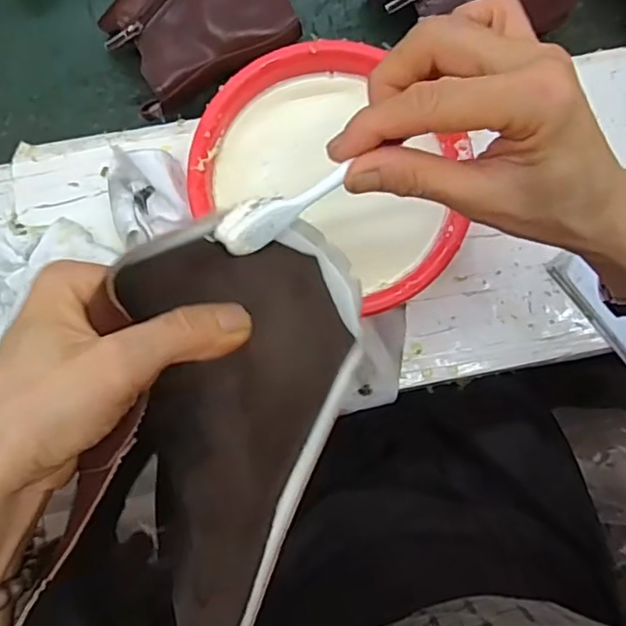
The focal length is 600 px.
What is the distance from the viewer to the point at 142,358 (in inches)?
9.12

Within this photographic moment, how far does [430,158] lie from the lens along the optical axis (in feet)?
0.84

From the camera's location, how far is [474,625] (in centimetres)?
30.1

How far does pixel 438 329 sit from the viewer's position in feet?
1.56

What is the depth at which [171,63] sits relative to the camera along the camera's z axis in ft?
1.56

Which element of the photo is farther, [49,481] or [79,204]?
[79,204]

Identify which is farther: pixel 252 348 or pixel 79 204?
pixel 79 204

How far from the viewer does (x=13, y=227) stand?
443 mm

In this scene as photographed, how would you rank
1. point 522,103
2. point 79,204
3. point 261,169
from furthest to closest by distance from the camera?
point 79,204, point 261,169, point 522,103

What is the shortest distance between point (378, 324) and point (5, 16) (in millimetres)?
439

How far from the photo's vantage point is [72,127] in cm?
50.5

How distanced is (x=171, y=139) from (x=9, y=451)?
0.31 m

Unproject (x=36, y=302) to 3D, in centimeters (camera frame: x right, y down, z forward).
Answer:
(-11.0, -0.6, 23.9)

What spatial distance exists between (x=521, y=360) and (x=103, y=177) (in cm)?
35.5

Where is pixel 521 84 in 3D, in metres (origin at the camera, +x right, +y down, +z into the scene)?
(0.080, -0.090, 0.226)

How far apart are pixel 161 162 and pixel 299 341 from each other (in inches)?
9.52

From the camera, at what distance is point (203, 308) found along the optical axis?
0.842ft

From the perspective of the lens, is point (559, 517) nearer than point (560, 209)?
No

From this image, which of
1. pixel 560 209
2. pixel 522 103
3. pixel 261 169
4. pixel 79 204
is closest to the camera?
pixel 522 103

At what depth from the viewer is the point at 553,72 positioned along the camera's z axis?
8.89 inches

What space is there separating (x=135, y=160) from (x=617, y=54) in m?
0.41

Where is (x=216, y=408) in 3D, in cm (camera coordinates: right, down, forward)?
(-4.2, 3.8, 26.2)

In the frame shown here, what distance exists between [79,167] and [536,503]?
1.465 feet
